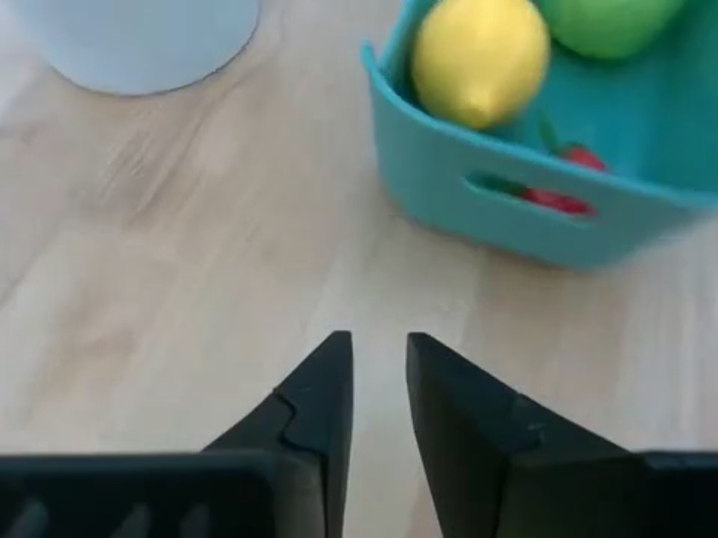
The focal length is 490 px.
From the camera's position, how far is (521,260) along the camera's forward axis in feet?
0.531

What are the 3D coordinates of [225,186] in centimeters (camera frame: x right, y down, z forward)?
(-4.7, -2.9, 16.9)

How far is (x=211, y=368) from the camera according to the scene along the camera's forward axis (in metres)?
0.144

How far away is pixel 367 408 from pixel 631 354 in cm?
8.3

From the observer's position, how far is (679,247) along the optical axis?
6.54 inches

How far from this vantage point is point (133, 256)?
0.515 feet

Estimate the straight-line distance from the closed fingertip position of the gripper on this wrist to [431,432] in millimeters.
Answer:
25

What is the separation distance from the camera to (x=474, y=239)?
0.161m

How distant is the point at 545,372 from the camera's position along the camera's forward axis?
14.7 cm

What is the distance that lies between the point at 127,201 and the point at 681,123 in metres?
0.190

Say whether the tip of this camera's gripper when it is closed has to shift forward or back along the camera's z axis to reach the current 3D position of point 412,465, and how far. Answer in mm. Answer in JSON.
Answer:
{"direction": "forward", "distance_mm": 26}

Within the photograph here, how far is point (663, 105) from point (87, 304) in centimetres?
21.0

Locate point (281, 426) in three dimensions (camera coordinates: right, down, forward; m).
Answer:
(-0.010, 0.021, 0.064)

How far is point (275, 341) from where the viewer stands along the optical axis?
148 millimetres

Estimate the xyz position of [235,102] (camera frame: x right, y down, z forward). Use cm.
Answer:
(-4.8, -6.4, 18.4)

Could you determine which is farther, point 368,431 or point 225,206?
point 225,206

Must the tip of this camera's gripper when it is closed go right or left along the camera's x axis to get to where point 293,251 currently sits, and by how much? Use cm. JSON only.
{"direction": "left", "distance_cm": 2.7}

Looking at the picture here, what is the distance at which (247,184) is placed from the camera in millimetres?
170

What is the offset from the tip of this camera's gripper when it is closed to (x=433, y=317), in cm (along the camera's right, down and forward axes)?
(1.7, -0.5, 4.3)

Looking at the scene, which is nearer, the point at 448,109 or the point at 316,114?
the point at 448,109

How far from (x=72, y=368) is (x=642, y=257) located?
0.607 feet

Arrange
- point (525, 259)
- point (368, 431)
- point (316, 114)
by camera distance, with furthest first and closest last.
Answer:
point (316, 114)
point (525, 259)
point (368, 431)

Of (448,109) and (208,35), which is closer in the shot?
(448,109)

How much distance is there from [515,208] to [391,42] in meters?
0.061

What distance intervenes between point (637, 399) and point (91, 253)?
6.97 inches

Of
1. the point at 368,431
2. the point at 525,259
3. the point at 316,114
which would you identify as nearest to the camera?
the point at 368,431

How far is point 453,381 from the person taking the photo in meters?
0.080
